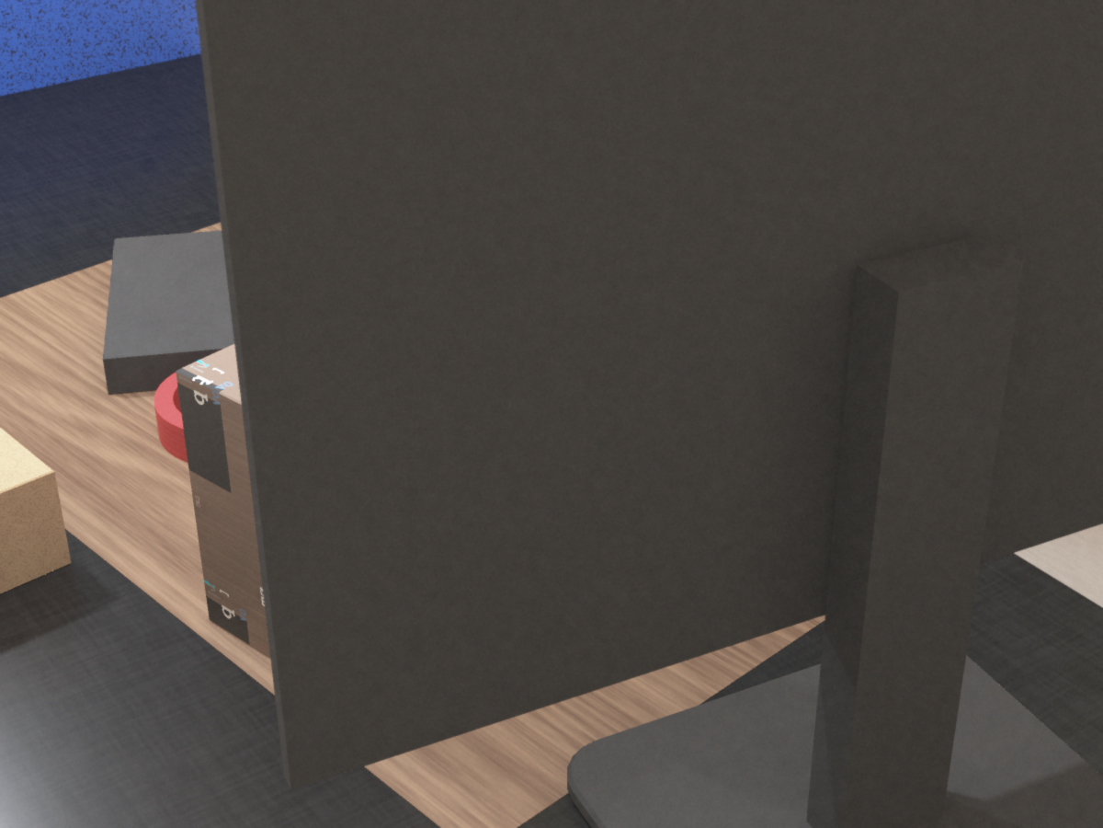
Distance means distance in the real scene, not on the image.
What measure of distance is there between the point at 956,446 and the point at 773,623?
104 mm

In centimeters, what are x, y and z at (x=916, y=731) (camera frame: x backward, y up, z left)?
(-71.9, -13.3, -15.3)

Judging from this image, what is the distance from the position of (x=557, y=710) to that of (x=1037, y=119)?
0.371 metres

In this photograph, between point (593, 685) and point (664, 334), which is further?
point (593, 685)

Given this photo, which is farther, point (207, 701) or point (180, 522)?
point (180, 522)

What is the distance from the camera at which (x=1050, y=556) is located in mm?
2112

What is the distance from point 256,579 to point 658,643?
10.35 inches

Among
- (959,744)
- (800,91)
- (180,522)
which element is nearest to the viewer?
(800,91)

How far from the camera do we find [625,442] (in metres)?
0.609

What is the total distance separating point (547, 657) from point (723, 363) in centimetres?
12.9

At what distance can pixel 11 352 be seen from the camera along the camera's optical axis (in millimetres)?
1155

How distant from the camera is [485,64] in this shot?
0.515 metres

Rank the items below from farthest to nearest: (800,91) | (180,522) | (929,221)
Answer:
(180,522), (929,221), (800,91)

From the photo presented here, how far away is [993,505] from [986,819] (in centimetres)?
14.6

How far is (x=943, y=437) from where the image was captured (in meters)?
0.643

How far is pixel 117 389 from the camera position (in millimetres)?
1103

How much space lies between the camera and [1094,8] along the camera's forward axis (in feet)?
2.016

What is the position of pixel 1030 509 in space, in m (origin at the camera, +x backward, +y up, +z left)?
(-0.728, -0.040, -0.204)

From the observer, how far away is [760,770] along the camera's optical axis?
783 mm

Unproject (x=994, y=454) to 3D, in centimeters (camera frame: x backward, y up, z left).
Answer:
(-66.0, -1.5, -17.0)

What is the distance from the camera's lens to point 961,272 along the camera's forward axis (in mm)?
611

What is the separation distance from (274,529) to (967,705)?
1.324 feet
